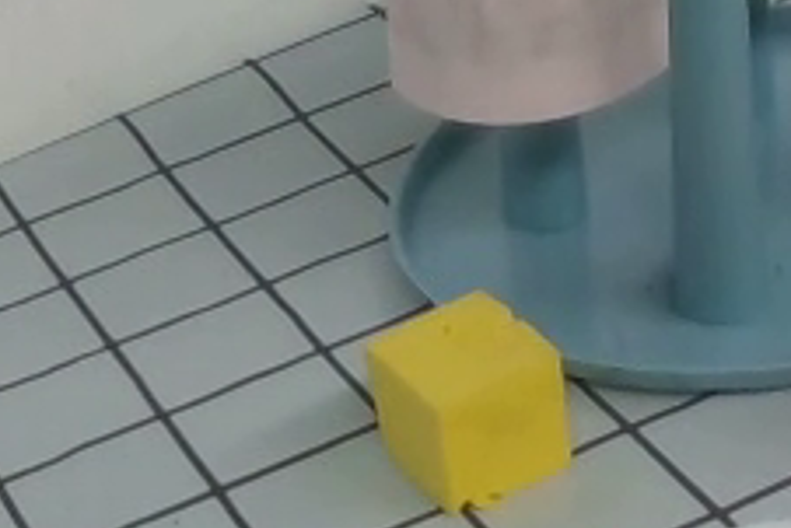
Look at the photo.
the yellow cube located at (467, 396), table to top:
3.6 centimeters
